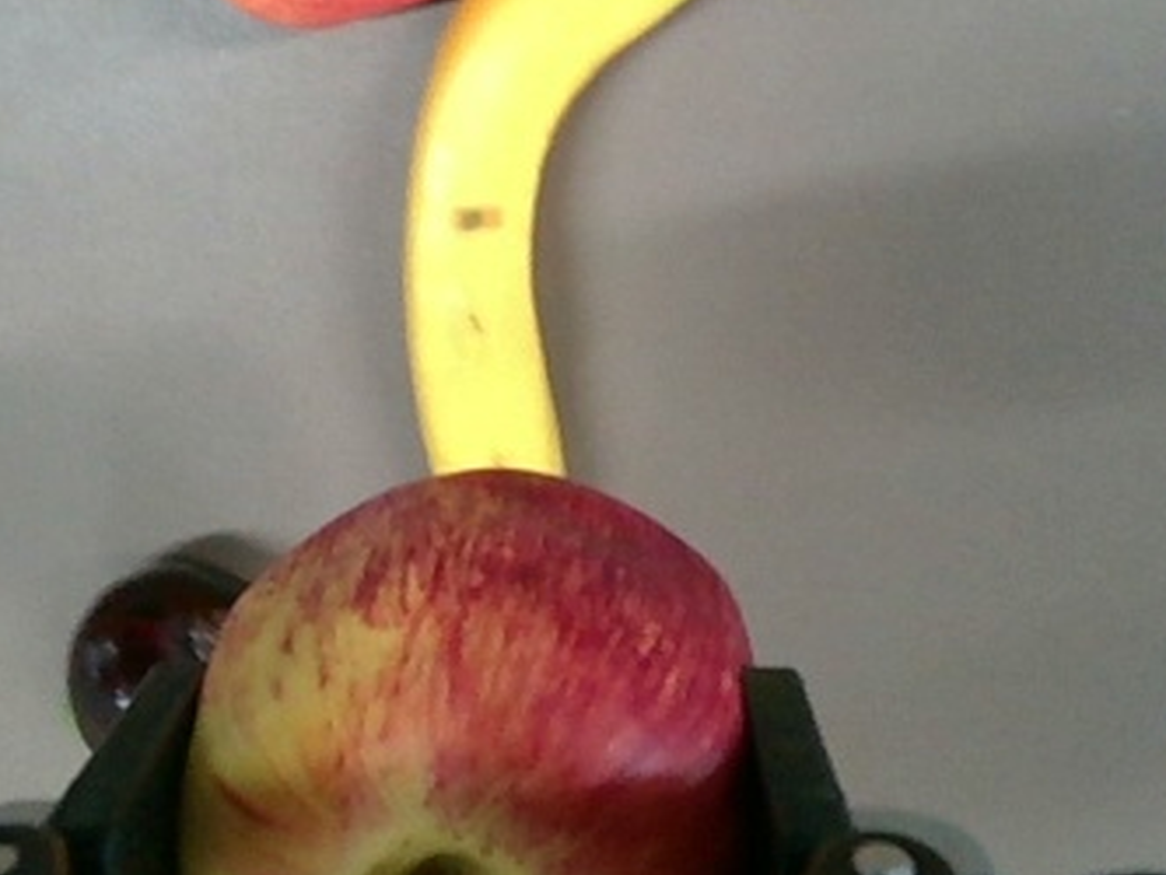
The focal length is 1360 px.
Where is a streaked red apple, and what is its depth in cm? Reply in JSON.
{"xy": [463, 824], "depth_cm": 13.1}
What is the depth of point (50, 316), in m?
0.388
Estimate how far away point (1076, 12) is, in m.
0.360
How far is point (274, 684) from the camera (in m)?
0.137
